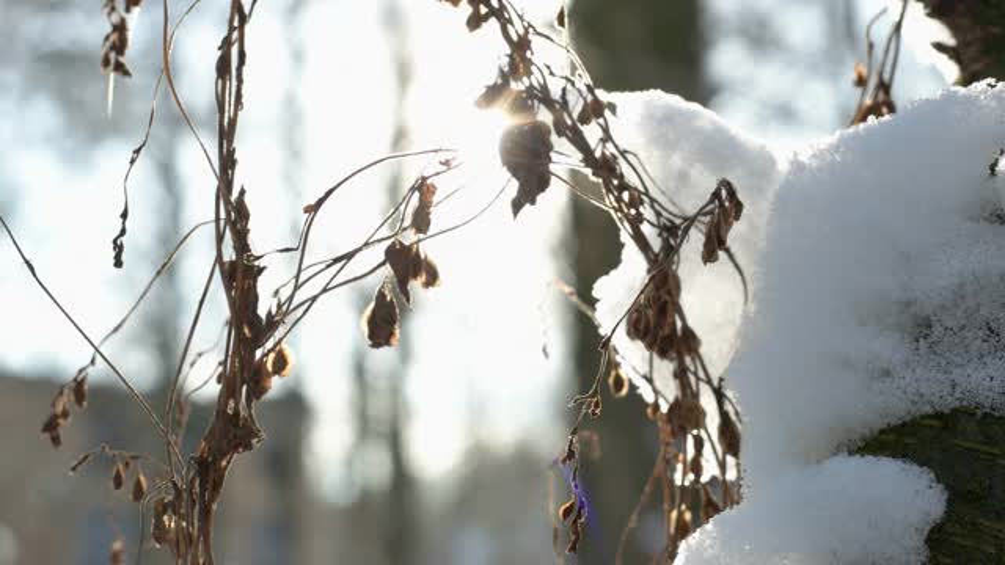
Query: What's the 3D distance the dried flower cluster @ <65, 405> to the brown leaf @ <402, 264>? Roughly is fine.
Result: 125 mm
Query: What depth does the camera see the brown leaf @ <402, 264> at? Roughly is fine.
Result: 432 mm
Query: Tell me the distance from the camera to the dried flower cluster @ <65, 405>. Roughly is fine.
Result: 490 mm
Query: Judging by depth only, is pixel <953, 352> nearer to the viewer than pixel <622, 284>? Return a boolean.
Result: true
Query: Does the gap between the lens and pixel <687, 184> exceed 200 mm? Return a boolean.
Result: true
